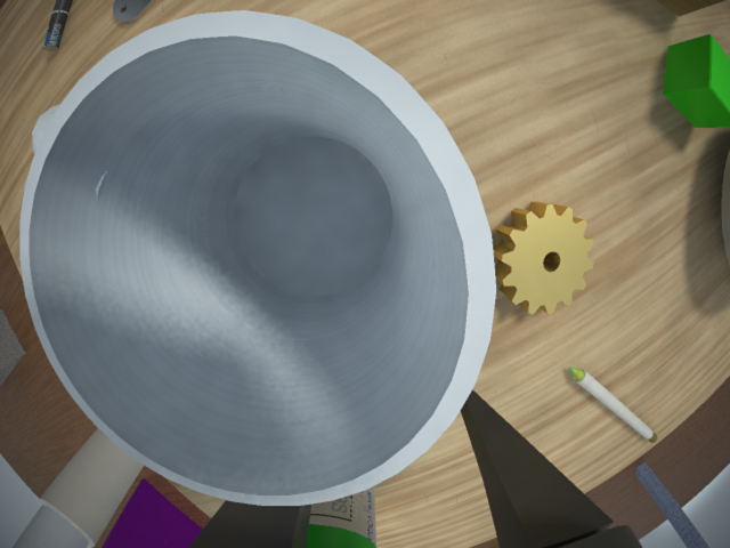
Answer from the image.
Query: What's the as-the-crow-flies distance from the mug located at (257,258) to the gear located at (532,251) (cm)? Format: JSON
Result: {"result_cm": 10.5}
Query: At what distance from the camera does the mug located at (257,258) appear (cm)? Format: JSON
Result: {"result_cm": 12.4}
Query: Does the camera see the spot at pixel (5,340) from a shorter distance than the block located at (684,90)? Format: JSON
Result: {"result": false}
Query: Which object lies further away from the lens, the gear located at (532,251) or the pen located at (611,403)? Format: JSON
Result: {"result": "pen"}
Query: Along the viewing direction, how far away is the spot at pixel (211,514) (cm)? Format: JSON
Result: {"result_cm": 18.1}
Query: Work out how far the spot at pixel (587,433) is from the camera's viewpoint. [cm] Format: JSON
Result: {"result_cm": 16.0}
